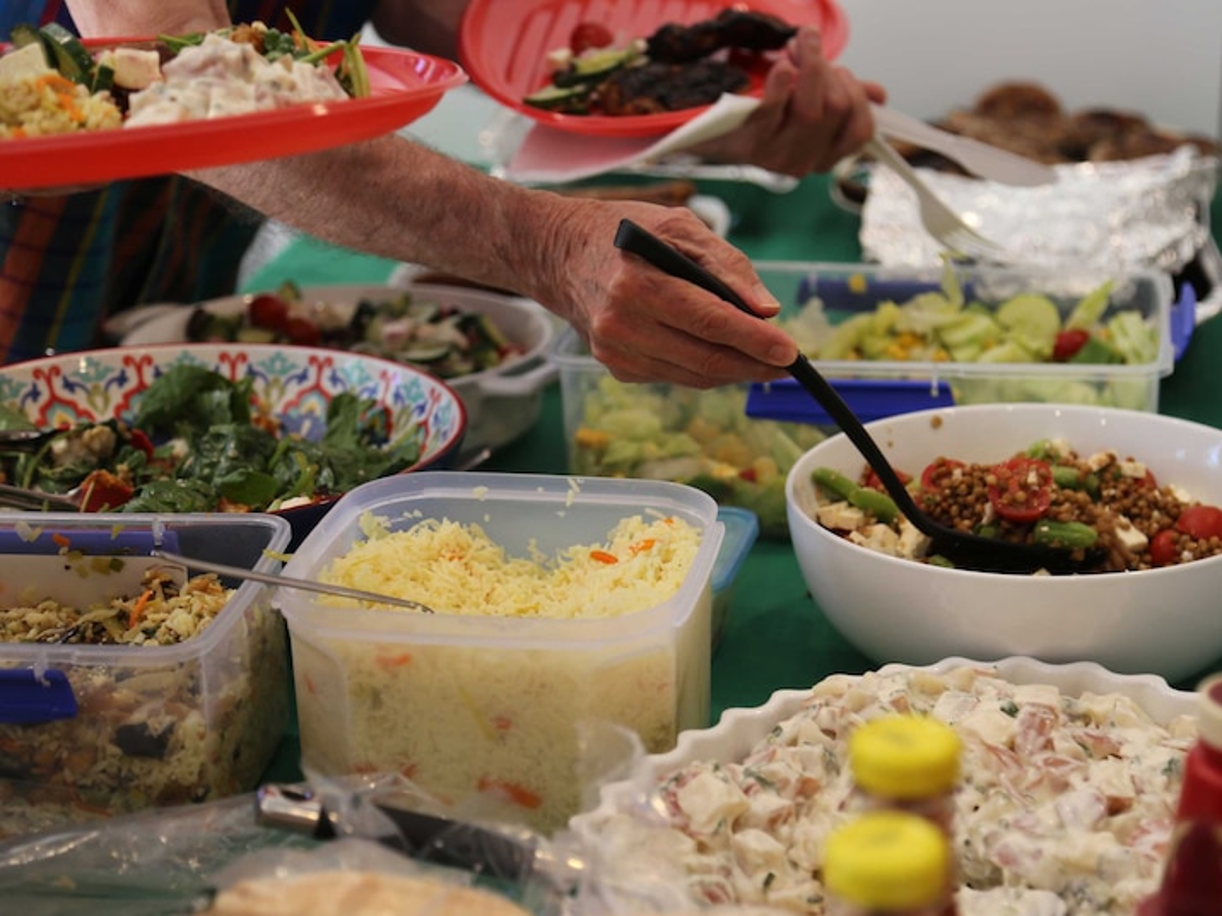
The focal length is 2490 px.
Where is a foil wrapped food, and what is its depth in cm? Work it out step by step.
Pixel: (1058, 216)
Edges: (860, 223), (1209, 205)
Span in pixels = sqrt((1209 - 860)^2 + (223 - 205)^2) = 349 px
Actual span: about 26.4 cm
Distance = focal length * actual span / span in pixels = 2490 * 26.4 / 349 = 188.4 cm
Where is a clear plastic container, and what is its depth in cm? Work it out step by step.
Pixel: (793, 422)
Edges: (568, 438), (1188, 315)
Span in pixels = sqrt((1188 - 568)^2 + (438 - 315)^2) = 632 px
Actual span: about 37.1 cm
Distance = focal length * actual span / span in pixels = 2490 * 37.1 / 632 = 146.2 cm
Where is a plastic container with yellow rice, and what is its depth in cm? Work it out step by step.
Pixel: (505, 633)
Edges: (296, 670), (710, 592)
Span in pixels = sqrt((710 - 296)^2 + (670 - 592)^2) = 421 px
Actual span: about 19.1 cm
Distance = focal length * actual span / span in pixels = 2490 * 19.1 / 421 = 113.0 cm
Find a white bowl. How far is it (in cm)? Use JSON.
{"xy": [1053, 604], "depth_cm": 117.9}
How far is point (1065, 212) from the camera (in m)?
1.894
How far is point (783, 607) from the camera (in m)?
1.352
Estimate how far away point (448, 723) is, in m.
1.115
